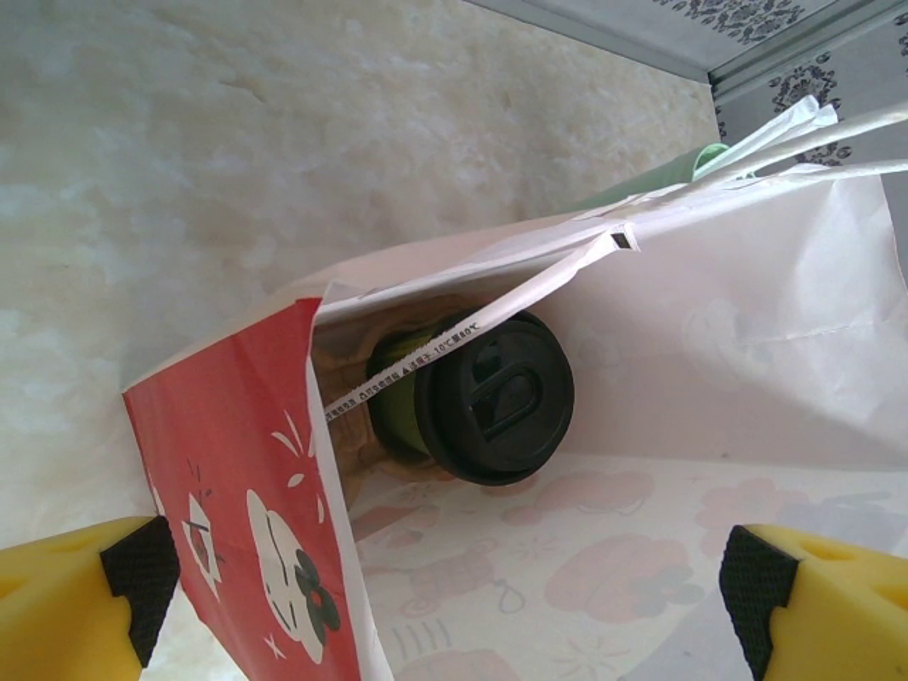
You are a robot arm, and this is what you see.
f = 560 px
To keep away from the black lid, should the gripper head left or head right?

left

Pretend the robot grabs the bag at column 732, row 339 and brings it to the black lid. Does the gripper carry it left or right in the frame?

left

